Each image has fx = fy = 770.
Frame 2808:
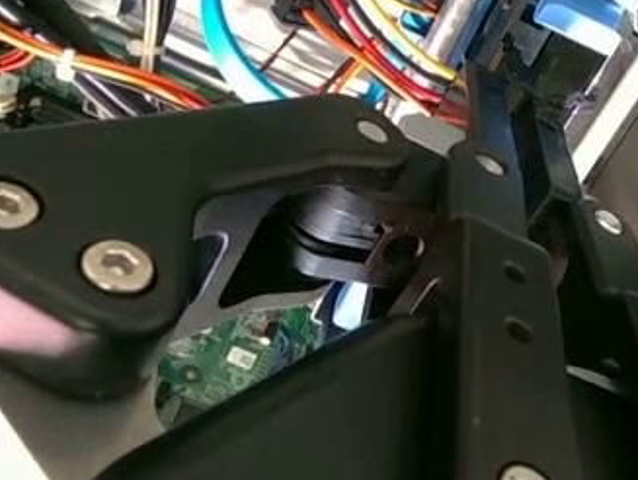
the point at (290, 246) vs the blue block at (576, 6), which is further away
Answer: The blue block at (576, 6) lies farther out.
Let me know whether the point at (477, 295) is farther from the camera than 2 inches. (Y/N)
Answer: Y
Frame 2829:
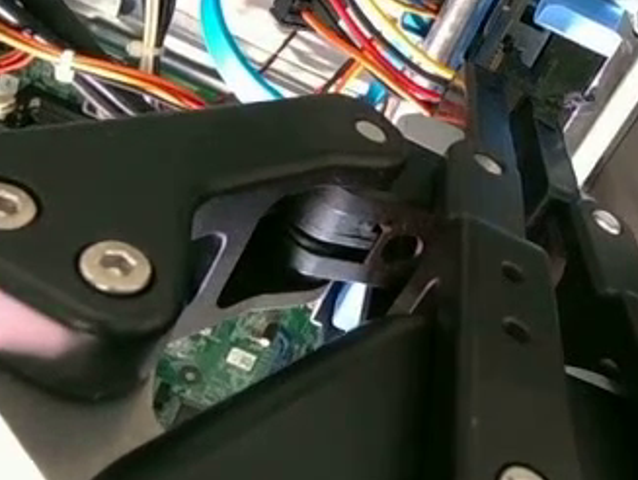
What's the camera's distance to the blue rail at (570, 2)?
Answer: Approximately 5.5 inches.
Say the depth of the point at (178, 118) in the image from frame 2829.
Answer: Depth: 3.8 inches.
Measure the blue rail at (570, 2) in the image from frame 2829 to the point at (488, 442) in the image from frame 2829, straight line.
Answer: About 4.0 inches apart.
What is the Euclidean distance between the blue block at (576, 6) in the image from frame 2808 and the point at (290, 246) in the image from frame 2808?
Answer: It comes to 2.9 inches.
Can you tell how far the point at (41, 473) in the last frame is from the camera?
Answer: The camera is 2.7 inches from the point at (41, 473) in the last frame.
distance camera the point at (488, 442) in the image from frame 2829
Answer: 2.7 inches from the camera.
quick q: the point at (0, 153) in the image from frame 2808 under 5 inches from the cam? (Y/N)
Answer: Y
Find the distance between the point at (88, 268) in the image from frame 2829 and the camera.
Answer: Depth: 2.9 inches.
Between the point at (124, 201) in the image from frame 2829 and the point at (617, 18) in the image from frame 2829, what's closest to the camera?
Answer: The closer one is the point at (124, 201) in the image from frame 2829.
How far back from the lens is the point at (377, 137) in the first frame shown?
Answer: Estimated at 4.3 inches.
